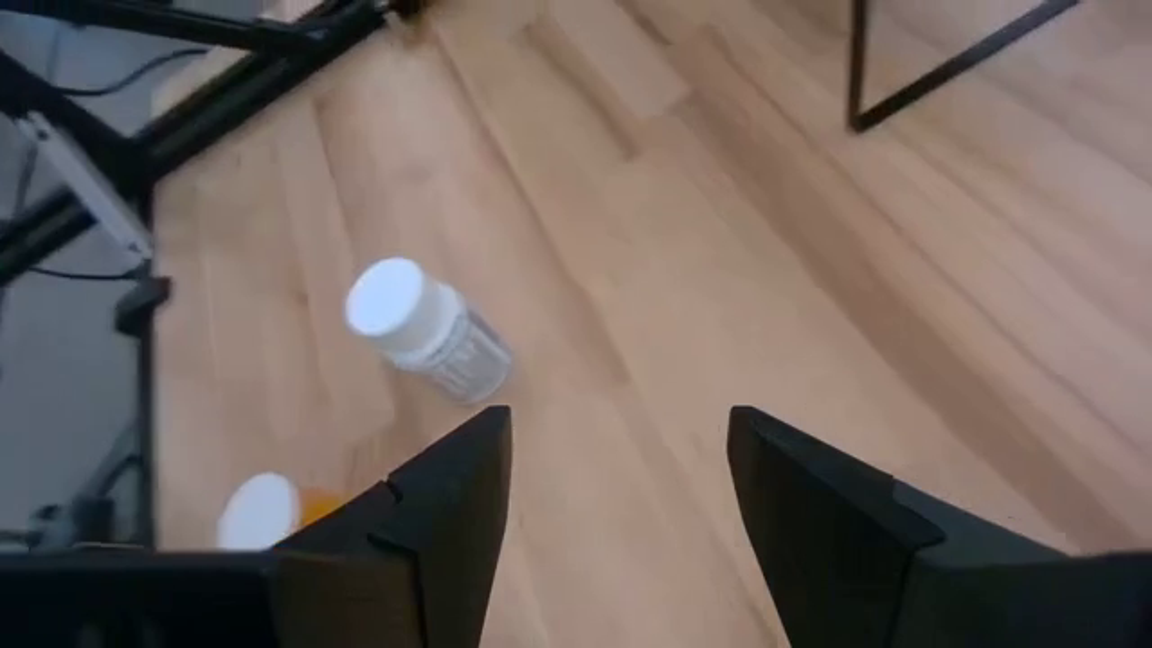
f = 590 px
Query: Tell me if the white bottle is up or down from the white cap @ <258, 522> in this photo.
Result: up
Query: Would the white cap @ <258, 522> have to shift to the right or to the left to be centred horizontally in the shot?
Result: right
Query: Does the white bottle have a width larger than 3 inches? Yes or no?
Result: no
